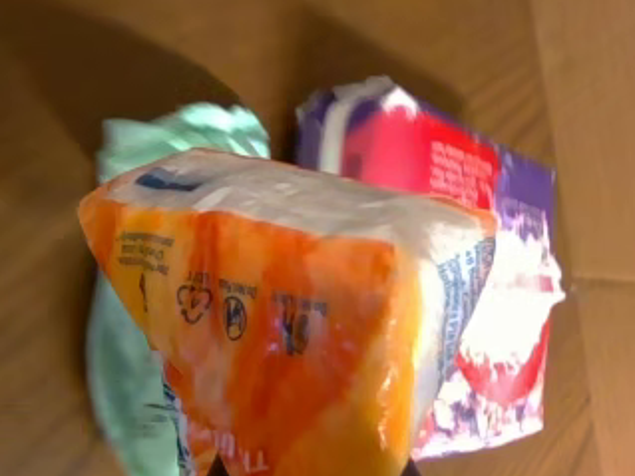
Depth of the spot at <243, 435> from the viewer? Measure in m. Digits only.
0.074
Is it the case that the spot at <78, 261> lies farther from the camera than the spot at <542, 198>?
Nope
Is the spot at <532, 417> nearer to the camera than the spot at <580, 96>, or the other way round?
spot at <532, 417>
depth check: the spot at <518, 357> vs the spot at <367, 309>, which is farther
spot at <518, 357>
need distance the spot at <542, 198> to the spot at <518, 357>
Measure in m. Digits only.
0.069
